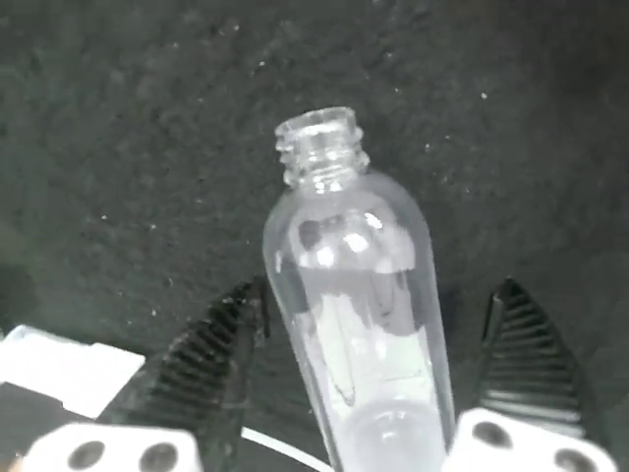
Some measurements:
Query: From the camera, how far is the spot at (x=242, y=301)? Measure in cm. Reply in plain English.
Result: Along the camera's viewing axis, the spot at (x=242, y=301) is 11.5 cm out.
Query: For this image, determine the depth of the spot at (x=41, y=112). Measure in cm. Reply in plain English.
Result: Relative to the camera, the spot at (x=41, y=112) sits at a depth of 12.0 cm.
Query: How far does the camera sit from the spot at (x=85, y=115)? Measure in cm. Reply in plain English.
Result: The spot at (x=85, y=115) is at a depth of 12.0 cm.
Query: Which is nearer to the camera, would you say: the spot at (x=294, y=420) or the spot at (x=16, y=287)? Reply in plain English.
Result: Of the spot at (x=294, y=420) and the spot at (x=16, y=287), nearest the camera position is the spot at (x=16, y=287).
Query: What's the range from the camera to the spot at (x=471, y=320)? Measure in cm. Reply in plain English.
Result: The distance between the lens and the spot at (x=471, y=320) is 14.7 cm.
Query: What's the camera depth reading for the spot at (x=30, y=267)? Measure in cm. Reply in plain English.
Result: The camera's distance to the spot at (x=30, y=267) comes out to 14.1 cm.
